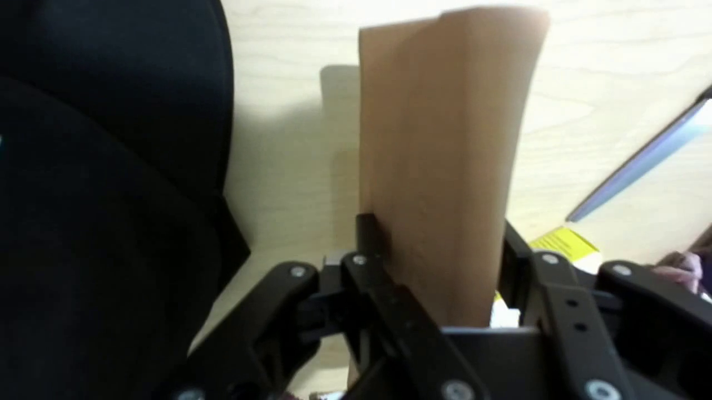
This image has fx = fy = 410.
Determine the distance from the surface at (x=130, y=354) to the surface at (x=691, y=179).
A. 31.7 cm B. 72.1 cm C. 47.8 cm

A

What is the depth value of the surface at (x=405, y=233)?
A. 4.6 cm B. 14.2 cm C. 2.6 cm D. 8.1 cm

B

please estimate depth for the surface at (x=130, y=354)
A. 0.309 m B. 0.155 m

B

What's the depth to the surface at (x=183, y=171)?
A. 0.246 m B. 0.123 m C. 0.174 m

C

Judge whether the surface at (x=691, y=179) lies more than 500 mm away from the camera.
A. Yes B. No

B

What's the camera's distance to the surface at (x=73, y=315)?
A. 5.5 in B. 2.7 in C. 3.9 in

A

